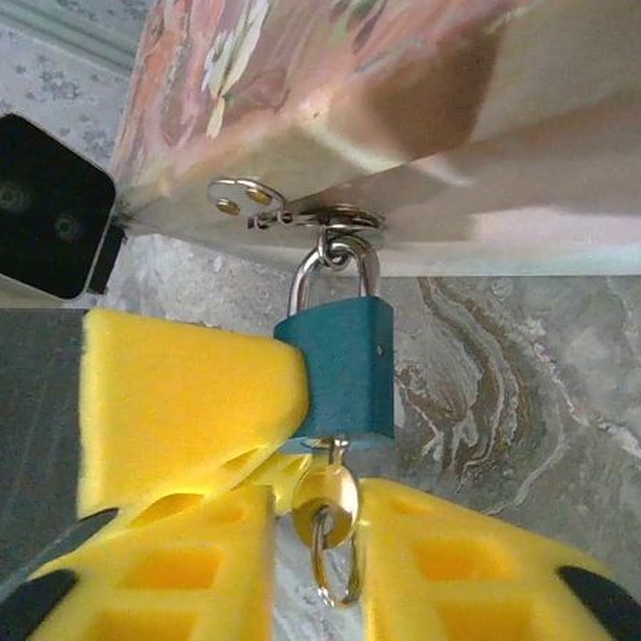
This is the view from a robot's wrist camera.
What's the along-axis gap between the gripper tips and the padlock at (x=341, y=368)? -> 1.1 cm.
I'd like the distance from the camera to the key at (x=327, y=503). -> 9.2 cm.
Straight-line distance, gripper fingertips to the hasp at (x=323, y=218)? -> 5.3 cm.
Relative to the gripper's current aim, how far over and up or down is the key at (x=327, y=503)? -> Right 0.2 cm and up 0.2 cm.
